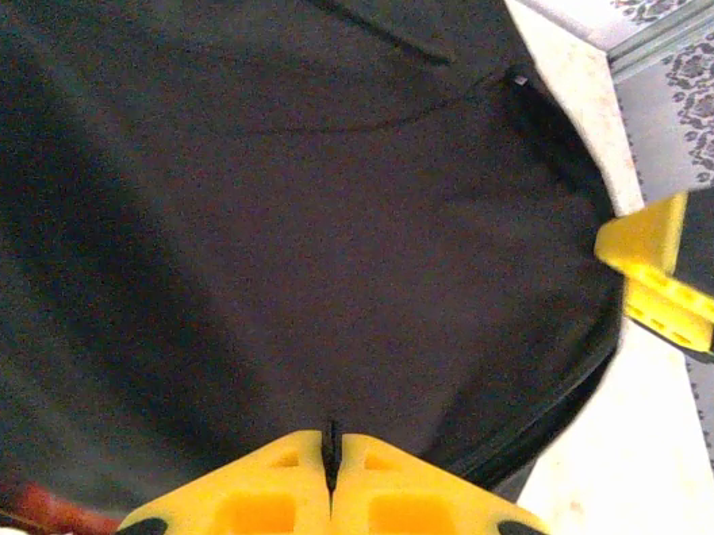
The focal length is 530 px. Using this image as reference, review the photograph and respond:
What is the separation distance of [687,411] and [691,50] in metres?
0.478

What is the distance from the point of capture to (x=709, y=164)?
0.709 m

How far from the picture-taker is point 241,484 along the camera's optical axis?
0.236ft

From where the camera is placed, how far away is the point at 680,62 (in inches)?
29.33

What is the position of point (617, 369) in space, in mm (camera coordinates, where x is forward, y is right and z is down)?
(534, 256, 100)

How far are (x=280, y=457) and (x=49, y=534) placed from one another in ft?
0.586

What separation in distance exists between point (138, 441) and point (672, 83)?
825mm

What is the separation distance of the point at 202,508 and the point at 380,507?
0.92 inches

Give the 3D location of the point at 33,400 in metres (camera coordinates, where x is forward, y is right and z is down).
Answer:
(0.179, -0.113, 0.047)

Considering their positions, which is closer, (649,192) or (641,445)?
(641,445)

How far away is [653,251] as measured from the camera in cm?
21.7

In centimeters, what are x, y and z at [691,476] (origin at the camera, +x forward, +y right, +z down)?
(57.0, 35.0, 21.9)

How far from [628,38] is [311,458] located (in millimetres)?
866

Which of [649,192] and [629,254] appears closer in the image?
[629,254]

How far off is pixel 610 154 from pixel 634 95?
0.197m

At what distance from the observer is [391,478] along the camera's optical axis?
0.074 meters

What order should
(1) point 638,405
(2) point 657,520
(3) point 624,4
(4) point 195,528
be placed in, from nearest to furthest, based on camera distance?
(4) point 195,528 < (2) point 657,520 < (1) point 638,405 < (3) point 624,4

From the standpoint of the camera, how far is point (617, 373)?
532 mm

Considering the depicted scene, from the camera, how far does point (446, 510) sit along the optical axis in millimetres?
69

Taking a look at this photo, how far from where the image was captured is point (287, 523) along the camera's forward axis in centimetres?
7.2

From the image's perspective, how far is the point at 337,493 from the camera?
7.0 cm

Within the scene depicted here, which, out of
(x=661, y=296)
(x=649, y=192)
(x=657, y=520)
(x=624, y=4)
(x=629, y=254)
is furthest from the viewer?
(x=649, y=192)

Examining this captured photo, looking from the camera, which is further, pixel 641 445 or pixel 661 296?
pixel 641 445
